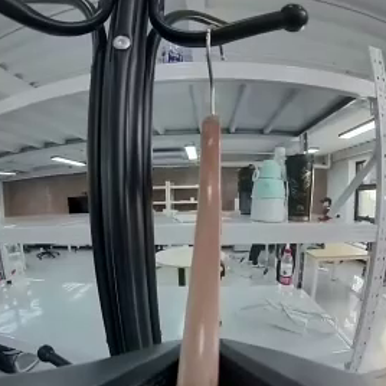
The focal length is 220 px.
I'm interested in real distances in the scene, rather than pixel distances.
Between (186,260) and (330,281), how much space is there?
2.675 metres

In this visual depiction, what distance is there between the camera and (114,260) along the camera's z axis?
15.2 centimetres

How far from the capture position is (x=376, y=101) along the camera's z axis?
1.651ft

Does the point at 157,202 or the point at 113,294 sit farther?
the point at 157,202

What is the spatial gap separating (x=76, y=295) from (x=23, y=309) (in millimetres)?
277

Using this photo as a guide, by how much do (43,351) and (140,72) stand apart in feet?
0.992

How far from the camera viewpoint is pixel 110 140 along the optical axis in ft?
0.500

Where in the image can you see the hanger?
(201, 275)

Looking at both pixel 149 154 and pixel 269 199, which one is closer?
pixel 149 154

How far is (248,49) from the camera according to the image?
1.822 meters

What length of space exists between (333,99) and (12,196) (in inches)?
271.63

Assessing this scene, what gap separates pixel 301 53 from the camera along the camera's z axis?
1.771 m

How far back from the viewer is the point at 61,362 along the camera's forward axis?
0.187 meters

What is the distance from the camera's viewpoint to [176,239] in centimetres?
51.1

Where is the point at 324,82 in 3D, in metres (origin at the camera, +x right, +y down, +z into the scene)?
(0.340, -0.307, 0.509)

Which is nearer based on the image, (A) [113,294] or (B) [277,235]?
(A) [113,294]

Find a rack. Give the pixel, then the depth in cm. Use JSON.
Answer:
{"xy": [123, 160], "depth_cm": 15.4}

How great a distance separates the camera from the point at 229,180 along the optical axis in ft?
14.583

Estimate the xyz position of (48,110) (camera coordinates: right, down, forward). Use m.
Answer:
(-0.501, -0.302, 0.693)
